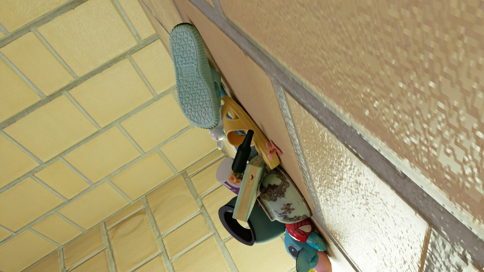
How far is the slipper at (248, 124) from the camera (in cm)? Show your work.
Opposite edges: (221, 98), (277, 166)
True span across the line of sight ≈ 22.8 cm
Span in pixels = √((277 - 221)² + (166 - 98)²) = 88 px
Focal length ≈ 350 px
Depth = focal length × true span / span in pixels = 350 × 22.8 / 88 = 90.7 cm
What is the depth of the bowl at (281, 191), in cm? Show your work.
Opposite edges: (268, 171), (300, 221)
True span across the line of sight ≈ 15.3 cm
Span in pixels = √((300 - 268)² + (221 - 171)²) = 59 px
Depth = focal length × true span / span in pixels = 350 × 15.3 / 59 = 90.8 cm
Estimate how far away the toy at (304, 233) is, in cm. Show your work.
Opposite edges: (285, 224), (327, 250)
True span across the line of sight ≈ 13.2 cm
Span in pixels = √((327 - 285)² + (250 - 224)²) = 49 px
Depth = focal length × true span / span in pixels = 350 × 13.2 / 49 = 94.3 cm
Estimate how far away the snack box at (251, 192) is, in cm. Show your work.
Opposite edges: (258, 156), (241, 220)
True span across the line of sight ≈ 18.0 cm
Span in pixels = √((258 - 241)² + (220 - 156)²) = 66 px
Depth = focal length × true span / span in pixels = 350 × 18.0 / 66 = 95.5 cm
